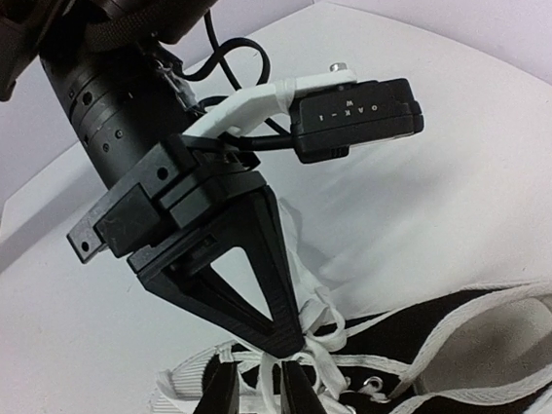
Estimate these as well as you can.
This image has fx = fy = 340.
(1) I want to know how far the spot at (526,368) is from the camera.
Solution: About 143 mm from the camera.
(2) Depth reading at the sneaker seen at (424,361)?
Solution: Somewhere near 120 mm.
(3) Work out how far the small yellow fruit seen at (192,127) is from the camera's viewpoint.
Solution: I don't see the small yellow fruit anywhere in the frame.
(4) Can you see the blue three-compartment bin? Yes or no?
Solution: no
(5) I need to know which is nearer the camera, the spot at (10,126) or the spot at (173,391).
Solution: Should be the spot at (173,391).
